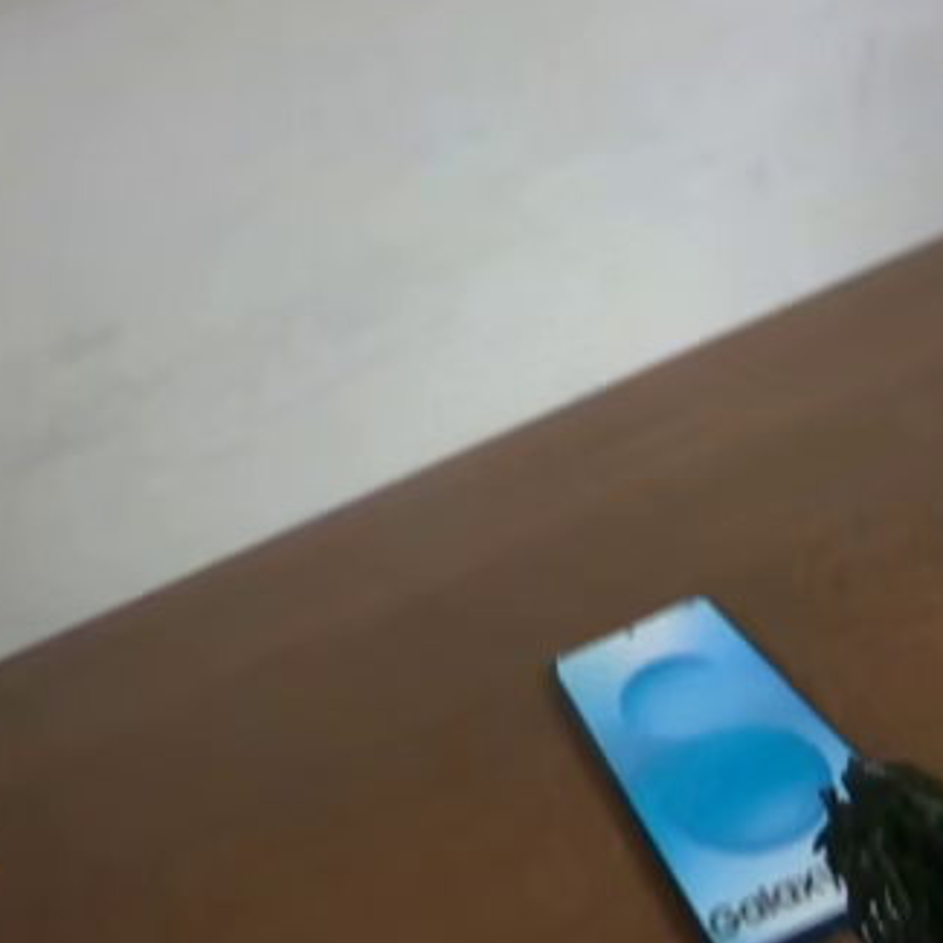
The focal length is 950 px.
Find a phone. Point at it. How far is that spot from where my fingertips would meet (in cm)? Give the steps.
Where the fingertips would meet: pixel (412, 802), depth ≈ 9.5 cm
Phone: pixel (726, 755), depth ≈ 33.0 cm
Ahead = object depth − fingertip depth = 33.0 − 9.5 = 23.5 cm
Right of the fingertips ≈ 10.8 cm
Down from the fingertips ≈ 6.7 cm
Total distance = √(ahead² + right² + down²) = √(23.5² + 10.8² + 6.7²) = 26.7 cm
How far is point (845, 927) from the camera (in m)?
0.27
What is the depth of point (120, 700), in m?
0.53
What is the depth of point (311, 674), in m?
0.48
